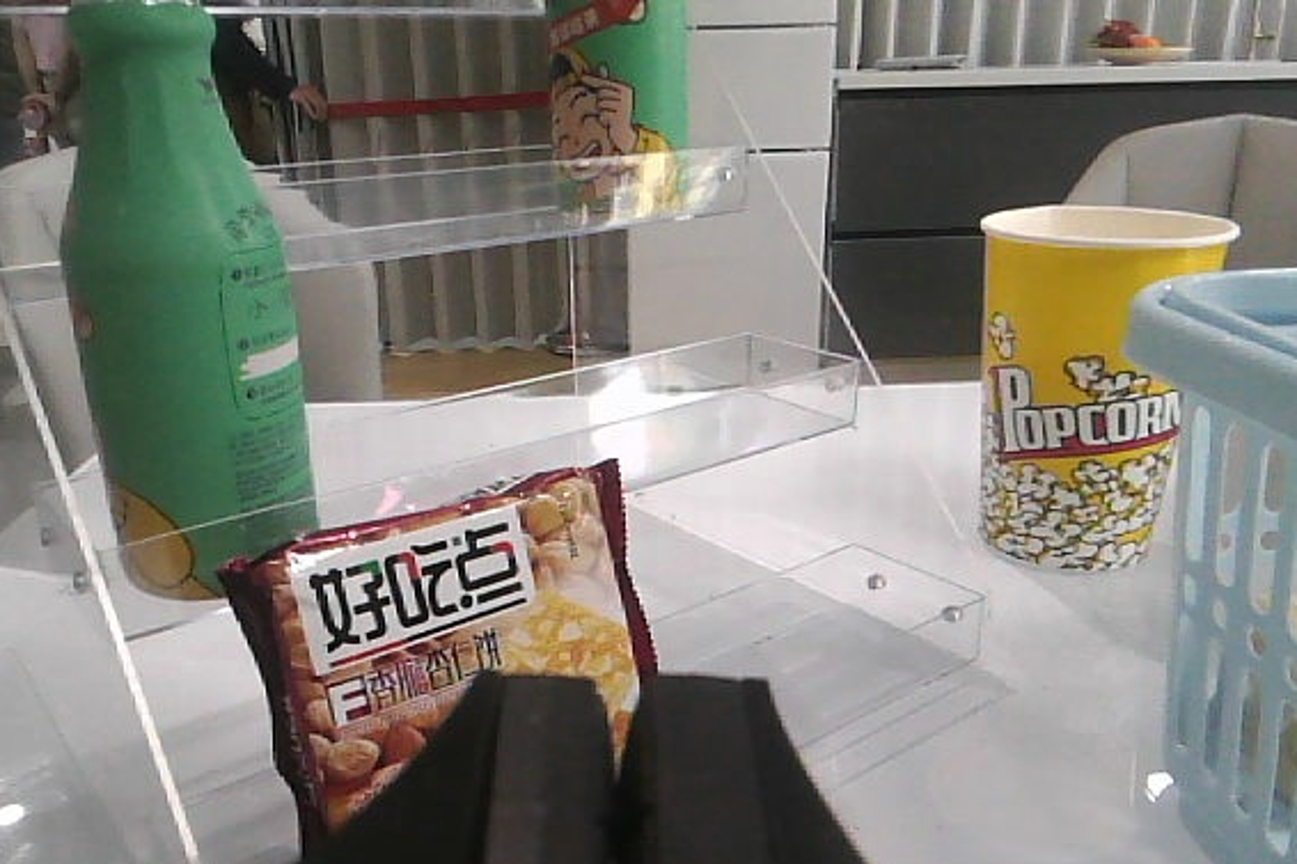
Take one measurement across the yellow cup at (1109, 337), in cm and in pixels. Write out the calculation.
Actual size ≈ 19.6 cm
Opposite edges: (1109, 207), (1109, 567)
Size in the image = 567 - 207 = 360 px
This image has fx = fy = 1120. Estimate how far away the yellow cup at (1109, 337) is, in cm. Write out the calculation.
Depth = focal length × actual size / size in the image = 1120 × 19.6 / 360 = 61.0 cm
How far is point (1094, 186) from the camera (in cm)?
160.1
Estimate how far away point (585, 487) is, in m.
0.398
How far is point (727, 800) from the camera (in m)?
0.092
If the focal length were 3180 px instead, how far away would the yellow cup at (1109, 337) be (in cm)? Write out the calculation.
Depth = focal length × actual size / size in the image = 3180 × 19.6 / 360 = 173.1 cm
